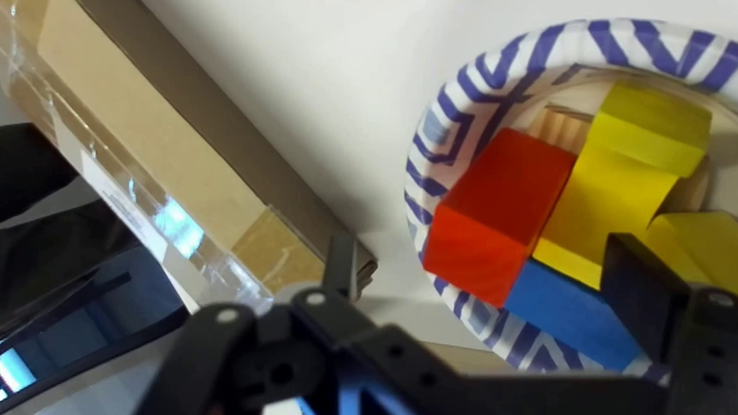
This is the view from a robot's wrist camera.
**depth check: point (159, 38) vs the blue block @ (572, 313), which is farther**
Point (159, 38).

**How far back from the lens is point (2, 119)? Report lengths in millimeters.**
1368 mm.

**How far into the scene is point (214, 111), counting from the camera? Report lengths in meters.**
0.267 m.

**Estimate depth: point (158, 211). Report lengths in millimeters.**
287 mm.

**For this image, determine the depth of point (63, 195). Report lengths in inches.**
51.7 in.

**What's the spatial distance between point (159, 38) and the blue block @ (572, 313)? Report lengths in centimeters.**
24.6 cm.

